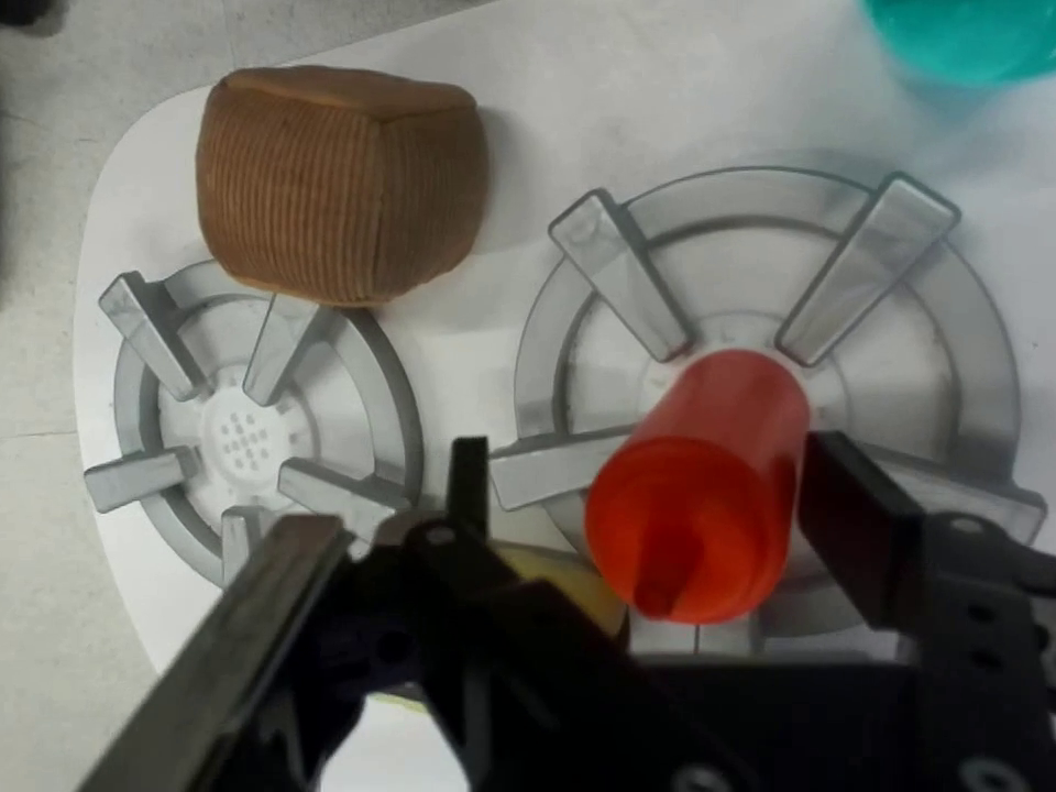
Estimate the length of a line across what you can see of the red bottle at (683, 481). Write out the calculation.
Actual size: about 3.5 cm
Endpoints: (602, 468), (793, 500)
Size in pixels = sqrt((793 - 602)^2 + (500 - 468)^2) = 194 px
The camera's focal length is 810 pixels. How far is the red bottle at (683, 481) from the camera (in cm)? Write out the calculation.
Depth = focal length * actual size / size in pixels = 810 * 3.5 / 194 = 14.6 cm
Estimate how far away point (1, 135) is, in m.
0.965
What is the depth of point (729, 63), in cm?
21.0
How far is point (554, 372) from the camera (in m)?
0.241
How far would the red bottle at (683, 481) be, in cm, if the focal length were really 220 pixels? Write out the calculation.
Depth = focal length * actual size / size in pixels = 220 * 3.5 / 194 = 4.0 cm
